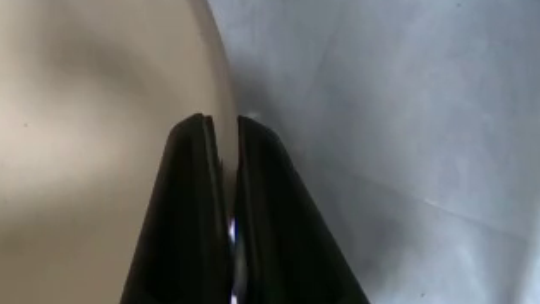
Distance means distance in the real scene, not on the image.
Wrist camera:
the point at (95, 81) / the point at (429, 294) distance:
61.8 centimetres
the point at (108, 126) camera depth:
15.7 centimetres
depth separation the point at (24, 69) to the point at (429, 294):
53.9 centimetres
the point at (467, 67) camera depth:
66.4 centimetres
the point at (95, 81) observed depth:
15.4 centimetres
